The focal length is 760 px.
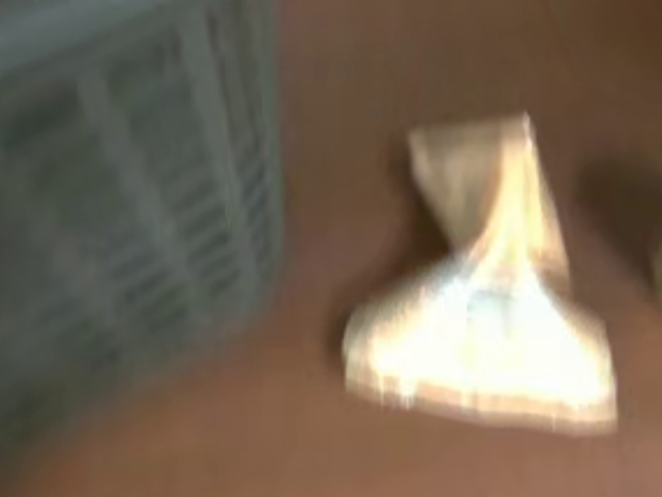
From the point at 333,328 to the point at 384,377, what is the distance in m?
0.057

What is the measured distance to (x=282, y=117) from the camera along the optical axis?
535 millimetres

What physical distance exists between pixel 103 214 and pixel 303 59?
0.325 metres

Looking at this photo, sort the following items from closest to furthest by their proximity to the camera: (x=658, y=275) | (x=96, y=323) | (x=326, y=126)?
(x=96, y=323) < (x=658, y=275) < (x=326, y=126)

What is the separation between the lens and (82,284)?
0.976ft

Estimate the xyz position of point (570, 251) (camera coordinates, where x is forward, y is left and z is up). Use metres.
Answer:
(0.460, -0.148, -0.002)

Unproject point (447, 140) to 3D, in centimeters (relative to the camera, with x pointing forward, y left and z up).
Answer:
(45.0, -7.1, 6.6)

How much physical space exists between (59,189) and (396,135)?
307mm

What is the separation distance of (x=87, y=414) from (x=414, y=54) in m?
0.333

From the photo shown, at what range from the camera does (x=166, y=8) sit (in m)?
0.207

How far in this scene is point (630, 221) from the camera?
46.7 centimetres

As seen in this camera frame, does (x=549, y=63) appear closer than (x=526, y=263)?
No

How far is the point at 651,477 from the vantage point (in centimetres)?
39.0

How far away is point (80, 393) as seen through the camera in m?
0.374

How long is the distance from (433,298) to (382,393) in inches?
2.78

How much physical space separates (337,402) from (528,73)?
27.8 centimetres

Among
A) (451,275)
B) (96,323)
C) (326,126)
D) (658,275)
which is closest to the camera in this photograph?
(96,323)

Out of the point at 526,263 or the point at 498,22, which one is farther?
the point at 498,22

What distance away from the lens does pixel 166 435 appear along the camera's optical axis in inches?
16.76

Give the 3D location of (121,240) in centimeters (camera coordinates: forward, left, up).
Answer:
(28.9, 7.8, 0.3)

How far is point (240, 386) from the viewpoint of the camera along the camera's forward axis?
17.15 inches

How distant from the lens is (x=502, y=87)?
20.94 inches

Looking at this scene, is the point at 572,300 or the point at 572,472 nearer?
the point at 572,472
